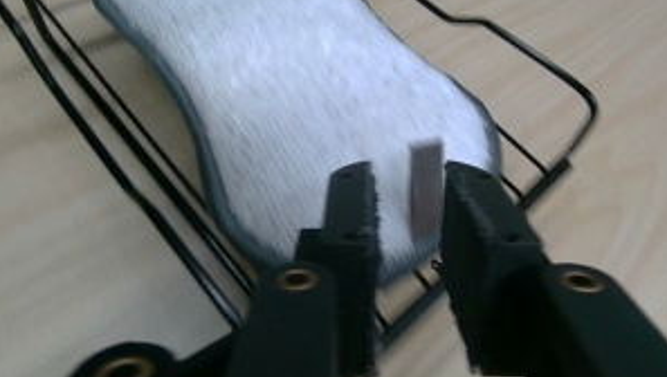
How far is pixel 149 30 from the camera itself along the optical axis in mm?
170

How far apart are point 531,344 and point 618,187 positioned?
185 mm

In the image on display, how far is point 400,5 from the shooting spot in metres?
0.269

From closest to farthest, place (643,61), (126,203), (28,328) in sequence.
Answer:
1. (28,328)
2. (126,203)
3. (643,61)

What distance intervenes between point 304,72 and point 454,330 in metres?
0.107

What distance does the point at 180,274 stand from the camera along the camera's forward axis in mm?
174

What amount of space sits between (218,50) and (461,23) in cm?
15.8

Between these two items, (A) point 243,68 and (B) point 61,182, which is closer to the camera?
(A) point 243,68

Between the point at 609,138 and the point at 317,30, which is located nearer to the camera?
the point at 317,30

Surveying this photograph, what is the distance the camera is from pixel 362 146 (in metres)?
0.158

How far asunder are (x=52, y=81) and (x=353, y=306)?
0.186m

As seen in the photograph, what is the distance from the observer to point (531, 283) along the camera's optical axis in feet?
0.238

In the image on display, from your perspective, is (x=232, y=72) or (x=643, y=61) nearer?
(x=232, y=72)

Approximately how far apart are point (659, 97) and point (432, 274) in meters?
0.187

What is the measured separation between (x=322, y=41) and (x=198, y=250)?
0.087 m

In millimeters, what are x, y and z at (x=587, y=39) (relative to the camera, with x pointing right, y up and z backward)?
(153, 90, -280)

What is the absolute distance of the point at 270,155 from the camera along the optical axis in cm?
15.4

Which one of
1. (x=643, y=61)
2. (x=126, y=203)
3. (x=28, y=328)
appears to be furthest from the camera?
(x=643, y=61)

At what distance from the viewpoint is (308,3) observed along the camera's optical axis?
0.183 meters

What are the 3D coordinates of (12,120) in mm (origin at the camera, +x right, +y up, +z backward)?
(-125, 27, -197)

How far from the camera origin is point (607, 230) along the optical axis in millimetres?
210

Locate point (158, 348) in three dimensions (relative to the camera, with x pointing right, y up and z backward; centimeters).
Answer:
(-2.2, -2.0, -6.3)

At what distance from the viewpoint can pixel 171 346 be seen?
16.2cm
